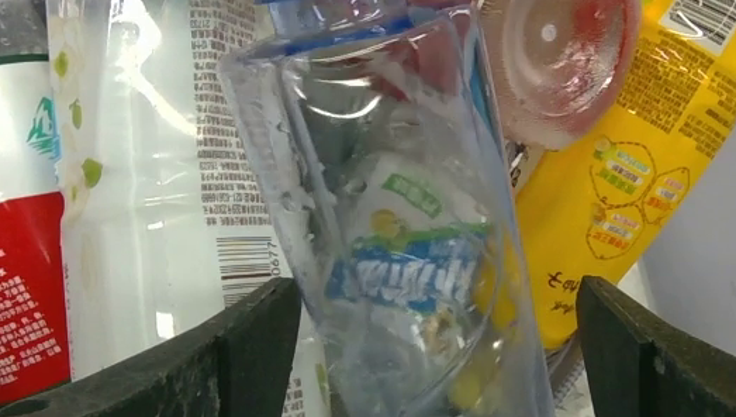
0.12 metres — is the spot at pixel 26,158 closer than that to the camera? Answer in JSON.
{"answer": false}
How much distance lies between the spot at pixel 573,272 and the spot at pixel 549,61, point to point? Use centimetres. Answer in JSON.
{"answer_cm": 8.9}
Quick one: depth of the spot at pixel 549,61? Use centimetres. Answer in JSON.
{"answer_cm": 16.8}
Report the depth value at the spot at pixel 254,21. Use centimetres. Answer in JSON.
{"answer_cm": 16.4}
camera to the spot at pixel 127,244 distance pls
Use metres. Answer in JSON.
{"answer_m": 0.150}
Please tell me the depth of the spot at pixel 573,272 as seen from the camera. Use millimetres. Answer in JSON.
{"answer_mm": 221}
